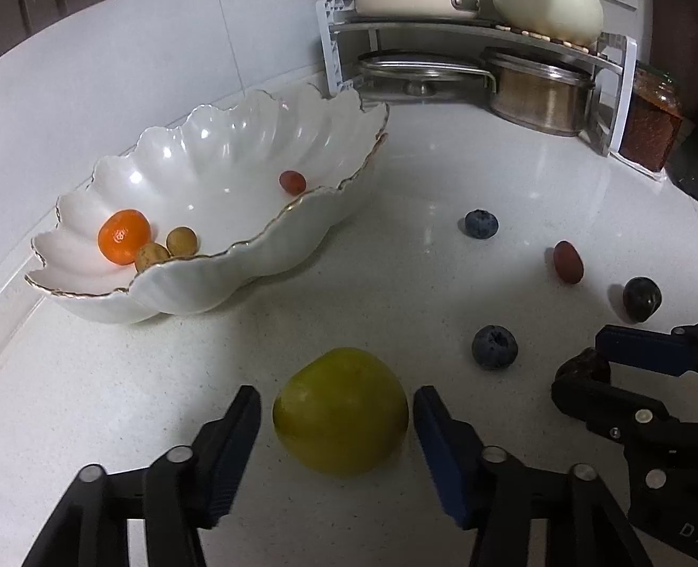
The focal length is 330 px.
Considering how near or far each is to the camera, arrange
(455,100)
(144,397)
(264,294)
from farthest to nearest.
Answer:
(455,100)
(264,294)
(144,397)

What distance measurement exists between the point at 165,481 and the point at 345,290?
142 mm

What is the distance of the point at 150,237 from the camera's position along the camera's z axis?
0.733ft

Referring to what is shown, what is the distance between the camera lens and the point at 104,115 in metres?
0.234

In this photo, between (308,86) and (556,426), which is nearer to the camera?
(556,426)

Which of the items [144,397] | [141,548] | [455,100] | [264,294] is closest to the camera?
[141,548]

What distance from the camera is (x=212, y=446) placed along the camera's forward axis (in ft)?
0.240

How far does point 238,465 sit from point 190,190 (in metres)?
0.280

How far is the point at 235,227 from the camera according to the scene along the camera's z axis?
23.1 cm

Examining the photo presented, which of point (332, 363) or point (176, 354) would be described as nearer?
point (332, 363)

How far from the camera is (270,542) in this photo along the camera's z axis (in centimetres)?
9.8

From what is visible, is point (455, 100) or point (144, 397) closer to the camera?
point (144, 397)

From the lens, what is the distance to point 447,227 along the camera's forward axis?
0.706ft

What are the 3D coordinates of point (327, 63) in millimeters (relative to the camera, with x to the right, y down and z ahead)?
(-27, -314, 385)

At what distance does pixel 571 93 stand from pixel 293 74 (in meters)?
0.390

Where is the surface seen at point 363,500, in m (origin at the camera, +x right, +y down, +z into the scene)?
(0.006, 0.086, 0.109)

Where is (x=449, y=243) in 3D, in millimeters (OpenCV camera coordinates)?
(65, -26, 204)

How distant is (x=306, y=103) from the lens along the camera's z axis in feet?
0.900

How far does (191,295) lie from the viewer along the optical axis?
0.443 feet

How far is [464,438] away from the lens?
8.0cm

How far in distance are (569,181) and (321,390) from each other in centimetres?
30.7

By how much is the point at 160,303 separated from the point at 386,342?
0.110 metres

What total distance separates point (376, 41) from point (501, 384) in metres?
0.582
